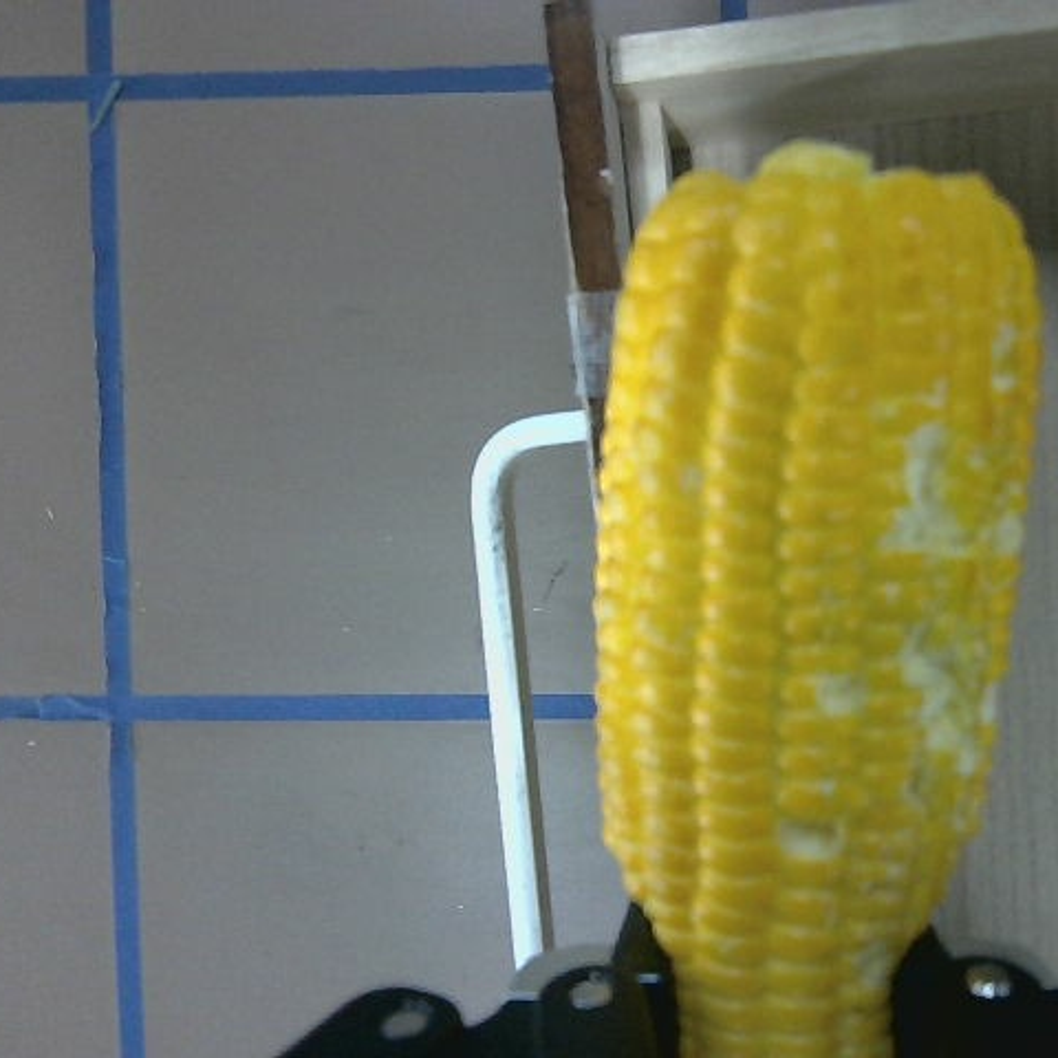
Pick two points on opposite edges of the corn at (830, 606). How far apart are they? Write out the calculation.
True size: about 4.4 cm
Edges: (597, 586), (1008, 623)
Size in pixels = sqrt((1008 - 597)^2 + (623 - 586)^2) = 413 px
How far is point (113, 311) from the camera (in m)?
0.394
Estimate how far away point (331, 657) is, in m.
0.401
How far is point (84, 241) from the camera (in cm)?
39.3
